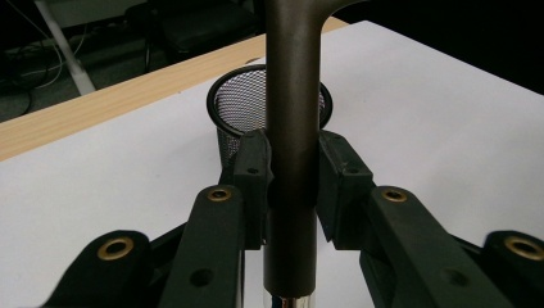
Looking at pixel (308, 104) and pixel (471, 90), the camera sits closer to pixel (308, 104).
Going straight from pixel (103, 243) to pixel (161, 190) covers 21.4 cm.
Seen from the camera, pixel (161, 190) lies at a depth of 26.2 cm.
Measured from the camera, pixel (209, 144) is 30.4 cm away.
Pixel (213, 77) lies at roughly 42.3 cm from the camera.
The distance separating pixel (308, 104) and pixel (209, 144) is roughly 23.2 cm.
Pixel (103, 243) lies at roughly 6.0 cm from the camera.
